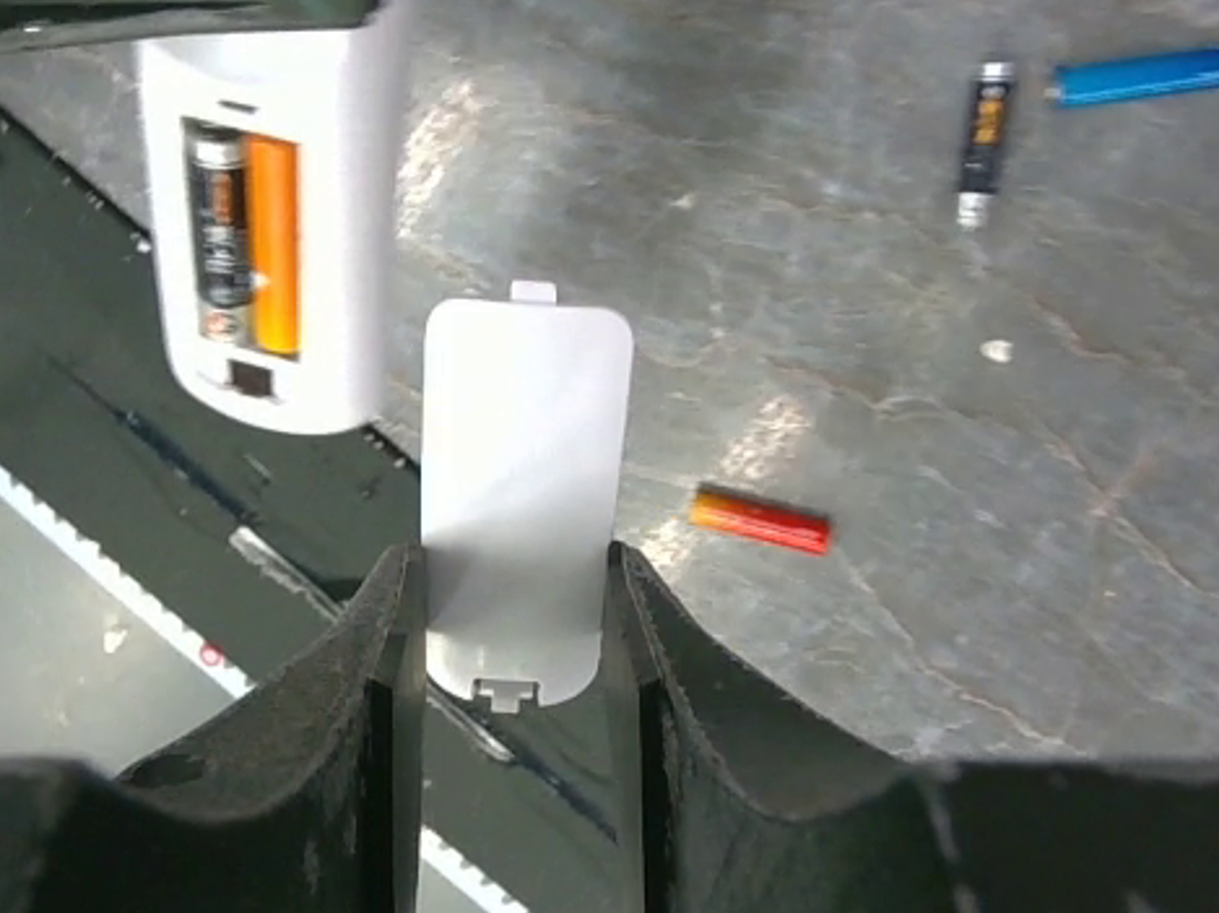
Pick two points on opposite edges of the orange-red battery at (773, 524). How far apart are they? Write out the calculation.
Real size ≈ 4.3 cm
Endpoints: (691, 504), (830, 539)
Size in pixels = √((830 - 691)² + (539 - 504)²) = 143 px
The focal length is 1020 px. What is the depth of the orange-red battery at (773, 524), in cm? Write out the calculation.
Depth = focal length × real size / size in pixels = 1020 × 4.3 / 143 = 30.7 cm
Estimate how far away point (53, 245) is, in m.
0.355
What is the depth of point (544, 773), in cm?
37.0
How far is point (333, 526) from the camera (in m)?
0.362
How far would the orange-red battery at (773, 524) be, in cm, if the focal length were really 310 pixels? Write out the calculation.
Depth = focal length × real size / size in pixels = 310 × 4.3 / 143 = 9.3 cm
